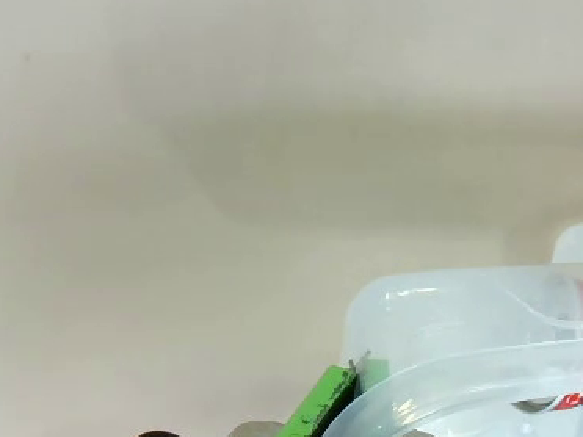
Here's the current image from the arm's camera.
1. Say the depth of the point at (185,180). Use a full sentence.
The distance between the lens and the point at (185,180) is 34.0 cm.
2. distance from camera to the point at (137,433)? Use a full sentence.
From where the picture was taken, the point at (137,433) is about 42.4 cm away.
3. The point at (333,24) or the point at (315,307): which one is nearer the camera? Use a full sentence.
When the point at (333,24) and the point at (315,307) are compared by distance to the camera, the closer is the point at (333,24).
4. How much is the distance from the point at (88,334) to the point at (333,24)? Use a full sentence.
Taking depth into account, the point at (88,334) and the point at (333,24) are 26.4 cm apart.
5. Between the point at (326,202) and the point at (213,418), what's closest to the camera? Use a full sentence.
Between the point at (326,202) and the point at (213,418), the one more in the foreground is the point at (326,202).
